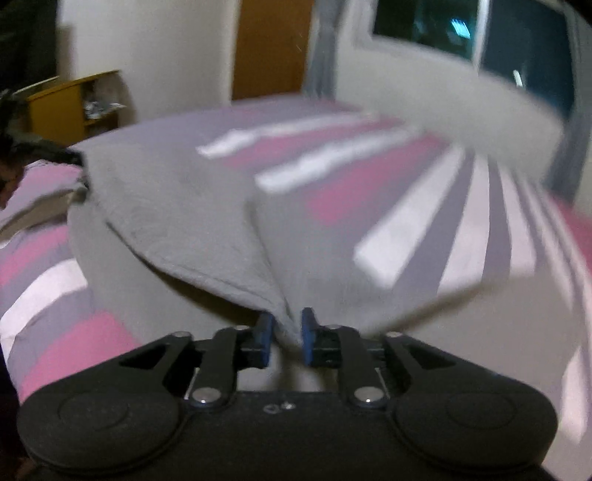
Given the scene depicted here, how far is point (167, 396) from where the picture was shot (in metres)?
0.05

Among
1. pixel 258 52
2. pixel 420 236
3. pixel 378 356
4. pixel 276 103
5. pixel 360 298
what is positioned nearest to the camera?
pixel 378 356

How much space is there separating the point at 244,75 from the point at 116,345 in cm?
256.5

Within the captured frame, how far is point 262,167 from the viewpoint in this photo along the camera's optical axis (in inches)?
18.07

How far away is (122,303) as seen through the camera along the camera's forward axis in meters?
0.19

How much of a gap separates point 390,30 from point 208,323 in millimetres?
2058

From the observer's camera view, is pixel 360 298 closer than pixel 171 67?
Yes

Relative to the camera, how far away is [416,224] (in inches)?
14.68

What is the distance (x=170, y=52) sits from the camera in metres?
1.65

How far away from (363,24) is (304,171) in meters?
1.77

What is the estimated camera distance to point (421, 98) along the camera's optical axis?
4.737ft

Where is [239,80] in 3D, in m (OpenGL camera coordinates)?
(-0.476, 1.602, -2.140)

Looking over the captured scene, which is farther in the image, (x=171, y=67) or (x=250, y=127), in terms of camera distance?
(x=171, y=67)

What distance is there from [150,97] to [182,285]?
7.548ft

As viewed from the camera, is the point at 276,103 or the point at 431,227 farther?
the point at 276,103

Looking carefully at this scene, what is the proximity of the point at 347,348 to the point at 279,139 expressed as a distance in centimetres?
59.9

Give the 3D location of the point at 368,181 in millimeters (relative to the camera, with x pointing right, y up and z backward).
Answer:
(138, 129, -466)

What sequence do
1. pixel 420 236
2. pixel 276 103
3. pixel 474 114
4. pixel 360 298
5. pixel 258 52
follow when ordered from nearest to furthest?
pixel 360 298 → pixel 420 236 → pixel 276 103 → pixel 474 114 → pixel 258 52

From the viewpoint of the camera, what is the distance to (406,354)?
7.5cm

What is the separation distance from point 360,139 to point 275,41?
179.2 centimetres

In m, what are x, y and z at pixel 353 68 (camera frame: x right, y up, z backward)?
(0.435, 1.308, -1.583)

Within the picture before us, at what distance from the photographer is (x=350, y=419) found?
0.05 m

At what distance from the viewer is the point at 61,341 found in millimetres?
164
